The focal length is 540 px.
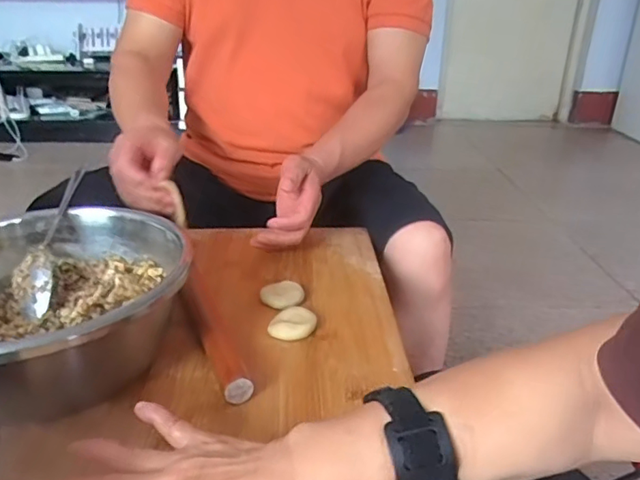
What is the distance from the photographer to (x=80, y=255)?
57.9 centimetres

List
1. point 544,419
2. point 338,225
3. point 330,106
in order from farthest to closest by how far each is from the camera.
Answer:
point 330,106 → point 338,225 → point 544,419

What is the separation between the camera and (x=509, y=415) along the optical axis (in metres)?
0.319

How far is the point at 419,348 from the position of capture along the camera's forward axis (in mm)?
761

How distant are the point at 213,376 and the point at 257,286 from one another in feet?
0.539

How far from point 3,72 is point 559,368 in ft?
8.831

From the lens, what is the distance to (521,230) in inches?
69.60

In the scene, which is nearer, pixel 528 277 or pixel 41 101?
pixel 528 277

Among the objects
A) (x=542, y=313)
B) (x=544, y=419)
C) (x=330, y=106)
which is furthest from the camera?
(x=542, y=313)

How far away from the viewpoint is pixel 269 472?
1.043ft

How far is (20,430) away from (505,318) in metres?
1.178

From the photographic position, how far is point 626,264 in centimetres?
160.7

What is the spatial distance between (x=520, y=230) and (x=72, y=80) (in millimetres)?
2101

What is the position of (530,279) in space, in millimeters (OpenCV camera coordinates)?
(585, 111, 1508)

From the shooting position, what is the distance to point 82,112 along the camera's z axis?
255.1 centimetres

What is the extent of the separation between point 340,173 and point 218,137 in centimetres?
23.9

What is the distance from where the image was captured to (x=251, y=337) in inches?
20.77

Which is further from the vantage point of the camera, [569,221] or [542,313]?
[569,221]

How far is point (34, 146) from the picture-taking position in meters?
2.444

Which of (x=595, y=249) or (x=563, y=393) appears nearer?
(x=563, y=393)

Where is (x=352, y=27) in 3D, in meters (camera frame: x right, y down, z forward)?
(0.049, -0.323, 0.826)

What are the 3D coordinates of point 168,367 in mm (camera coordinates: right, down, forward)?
(-140, 118, 502)

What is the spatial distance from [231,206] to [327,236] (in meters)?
0.250
